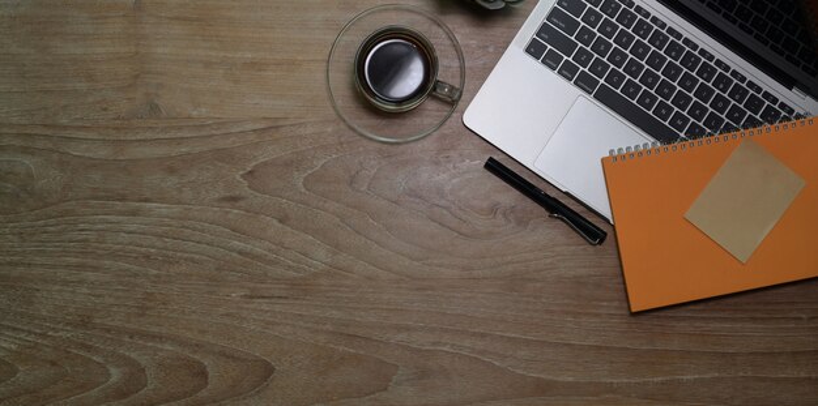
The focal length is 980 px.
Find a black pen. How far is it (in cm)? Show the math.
Pixel: (548, 203)
Edges: (486, 161), (603, 240)
Span in the image = √((603 - 486)² + (240 - 161)²) = 141 px
Physical span ≈ 13.4 cm
Depth = focal length × physical span / span in the image = 980 × 13.4 / 141 = 93.1 cm
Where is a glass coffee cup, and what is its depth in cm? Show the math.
Pixel: (400, 71)
Edges: (358, 48), (458, 99)
Span in the image = √((458 - 358)² + (99 - 48)²) = 112 px
Physical span ≈ 10.7 cm
Depth = focal length × physical span / span in the image = 980 × 10.7 / 112 = 93.6 cm
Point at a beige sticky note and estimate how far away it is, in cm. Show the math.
Pixel: (745, 200)
Edges: (714, 239), (776, 159)
Span in the image = √((776 - 714)² + (239 - 159)²) = 101 px
Physical span ≈ 9.7 cm
Depth = focal length × physical span / span in the image = 980 × 9.7 / 101 = 94.1 cm
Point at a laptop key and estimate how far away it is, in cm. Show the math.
Pixel: (635, 115)
Edges: (596, 90), (676, 140)
Span in the image = √((676 - 596)² + (140 - 90)²) = 94 px
Physical span ≈ 9.0 cm
Depth = focal length × physical span / span in the image = 980 × 9.0 / 94 = 93.8 cm
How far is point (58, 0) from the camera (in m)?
0.94
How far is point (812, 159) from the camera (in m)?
0.94
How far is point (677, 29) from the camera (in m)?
0.94
